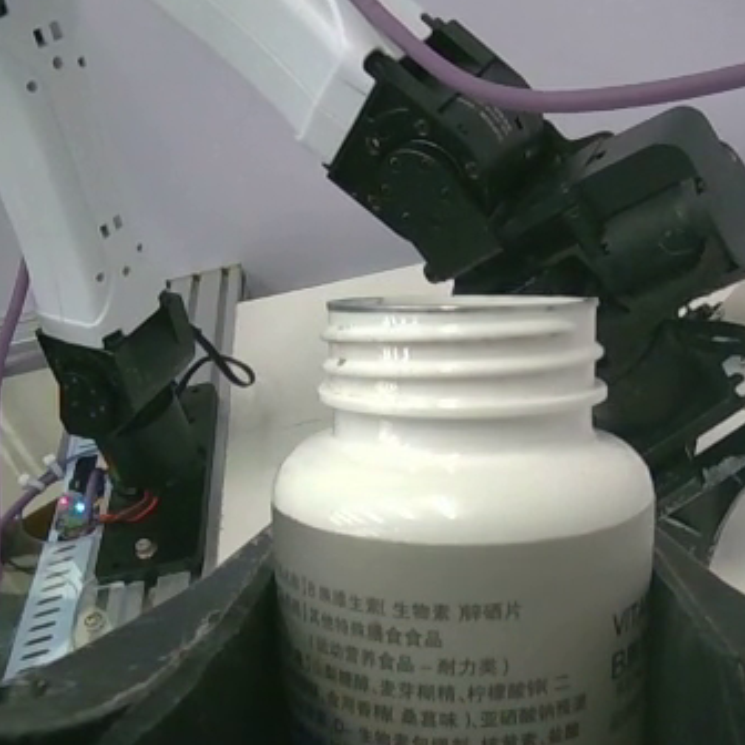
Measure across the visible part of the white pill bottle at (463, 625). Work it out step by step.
Physical span ≈ 4.5 cm
Endpoints: (284, 625), (641, 625)
Span in the image = 641 − 284 = 357 px
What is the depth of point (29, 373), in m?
0.814
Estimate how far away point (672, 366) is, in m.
0.393
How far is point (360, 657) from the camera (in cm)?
10.0
